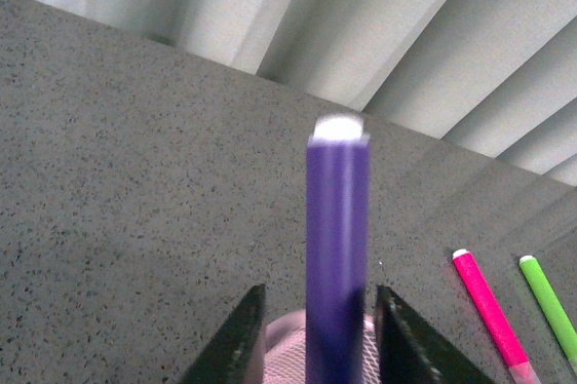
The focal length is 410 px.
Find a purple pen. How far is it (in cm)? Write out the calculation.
Location: (339, 147)
Edge pixels: (307, 285), (364, 285)
Span in pixels = 364 − 307 = 57 px
Actual span ≈ 1.3 cm
Distance from the camera = focal length × actual span ÷ span in pixels = 410 × 1.3 ÷ 57 = 9.4 cm
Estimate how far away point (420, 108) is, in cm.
46.2
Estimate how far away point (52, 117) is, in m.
0.25
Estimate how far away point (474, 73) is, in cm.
41.3
